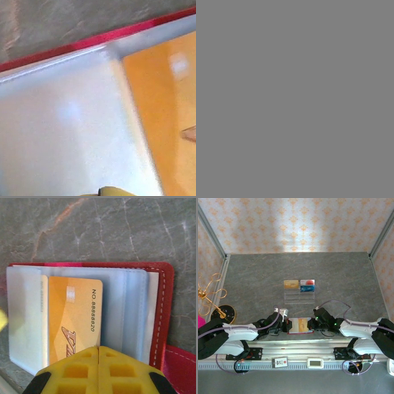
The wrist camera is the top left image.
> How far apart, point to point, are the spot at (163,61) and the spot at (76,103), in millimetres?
44
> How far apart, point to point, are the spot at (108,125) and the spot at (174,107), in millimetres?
33
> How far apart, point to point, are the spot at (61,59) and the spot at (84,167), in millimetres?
34
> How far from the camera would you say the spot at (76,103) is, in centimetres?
11.0
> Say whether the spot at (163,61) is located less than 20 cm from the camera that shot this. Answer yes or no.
Yes.
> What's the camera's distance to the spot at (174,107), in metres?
0.136
